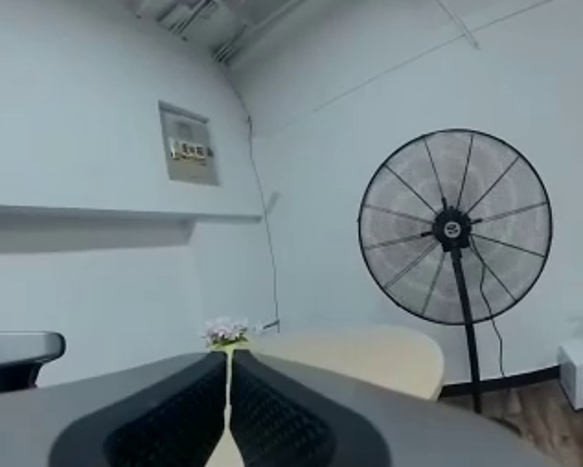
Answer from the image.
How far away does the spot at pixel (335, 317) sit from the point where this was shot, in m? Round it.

~1.98 m

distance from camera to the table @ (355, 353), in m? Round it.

~0.86 m

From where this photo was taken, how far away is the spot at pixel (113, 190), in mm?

~1130 mm

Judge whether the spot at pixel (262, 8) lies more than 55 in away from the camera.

Yes

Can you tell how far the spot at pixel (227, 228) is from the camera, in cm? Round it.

~186 cm

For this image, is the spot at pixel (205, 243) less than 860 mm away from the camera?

No

